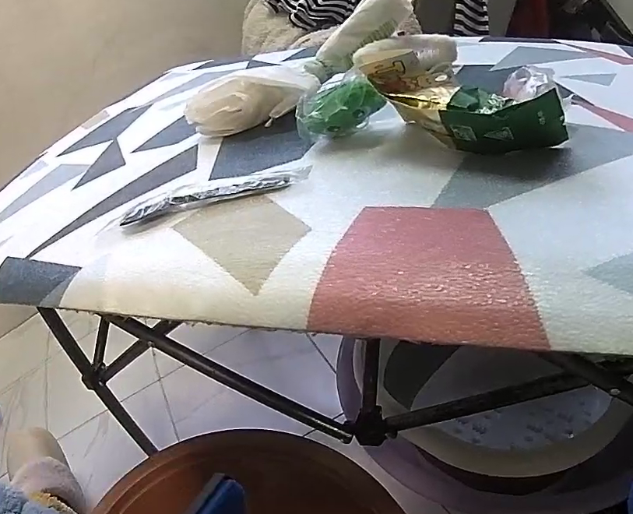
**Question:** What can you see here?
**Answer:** A folding table with a geometric-patterned top holds several plastic-wrapped items and a green and gold package, with round tubs or basins on the tiled floor below.

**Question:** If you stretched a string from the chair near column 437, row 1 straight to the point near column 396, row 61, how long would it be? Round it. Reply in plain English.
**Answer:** Straight-line distance, the chair near column 437, row 1 to the point near column 396, row 61: 64 centimetres.

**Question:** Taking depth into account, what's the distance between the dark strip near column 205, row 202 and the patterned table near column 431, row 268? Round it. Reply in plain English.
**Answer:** The 3D distance between the dark strip near column 205, row 202 and the patterned table near column 431, row 268 comes to 14 centimetres.

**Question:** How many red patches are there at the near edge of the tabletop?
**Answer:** Just one.

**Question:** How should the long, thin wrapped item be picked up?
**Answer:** Grip it gently across its middle, taking care that the loose plastic wrapping doesn't slip.

